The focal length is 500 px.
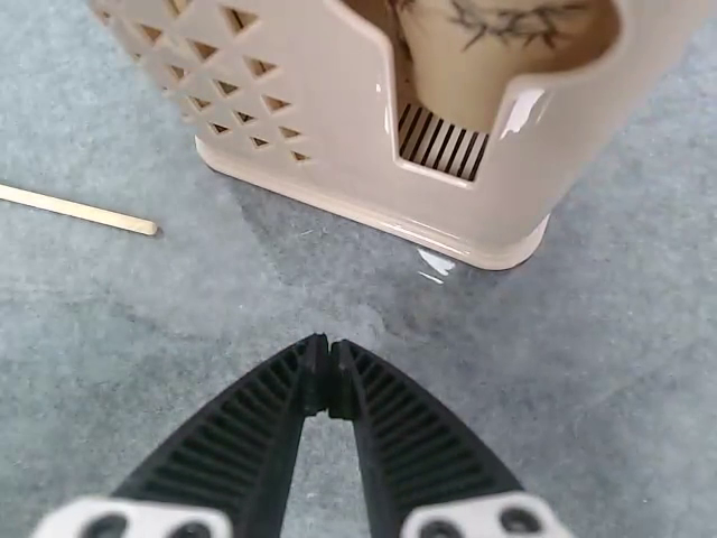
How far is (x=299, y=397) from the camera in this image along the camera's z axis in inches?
4.45

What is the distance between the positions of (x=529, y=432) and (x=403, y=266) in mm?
75

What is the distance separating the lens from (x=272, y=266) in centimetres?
20.1

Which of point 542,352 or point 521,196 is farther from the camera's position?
point 542,352

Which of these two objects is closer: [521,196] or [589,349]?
[521,196]

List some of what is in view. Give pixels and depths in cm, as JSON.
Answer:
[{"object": "basket", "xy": [335, 146], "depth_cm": 15.0}, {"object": "paper cup", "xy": [494, 46], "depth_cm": 9.1}, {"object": "chopstick", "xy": [77, 209], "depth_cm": 21.2}]

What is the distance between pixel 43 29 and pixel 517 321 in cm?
26.0

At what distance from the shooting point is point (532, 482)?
0.564 feet

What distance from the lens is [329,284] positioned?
0.646 feet

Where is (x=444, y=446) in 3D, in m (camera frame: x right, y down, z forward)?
(0.013, 0.032, 0.091)

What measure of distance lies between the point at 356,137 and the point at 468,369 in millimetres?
94

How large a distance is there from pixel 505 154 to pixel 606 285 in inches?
3.82

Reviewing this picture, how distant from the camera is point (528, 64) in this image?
93mm

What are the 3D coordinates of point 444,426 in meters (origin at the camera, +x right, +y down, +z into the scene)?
(0.014, 0.030, 0.096)

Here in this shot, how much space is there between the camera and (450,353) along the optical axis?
186 millimetres

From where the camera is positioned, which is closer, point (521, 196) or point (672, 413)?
point (521, 196)

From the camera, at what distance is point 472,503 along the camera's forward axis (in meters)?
0.075

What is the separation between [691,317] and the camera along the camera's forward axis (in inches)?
7.25
